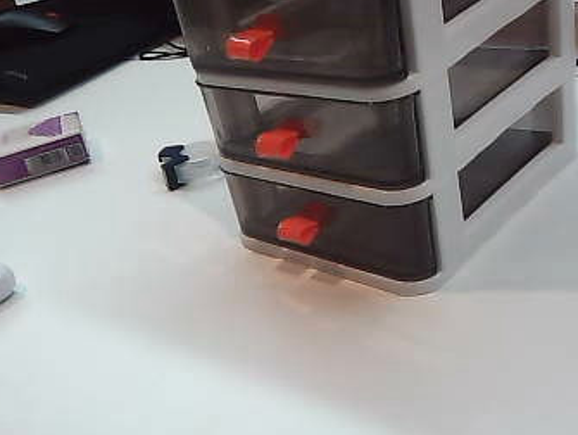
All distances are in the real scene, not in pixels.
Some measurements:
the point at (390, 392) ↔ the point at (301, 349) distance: 5.3 centimetres
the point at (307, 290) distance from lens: 40.4 centimetres
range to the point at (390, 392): 32.7 centimetres
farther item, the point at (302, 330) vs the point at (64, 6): the point at (64, 6)
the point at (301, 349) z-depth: 36.4 centimetres
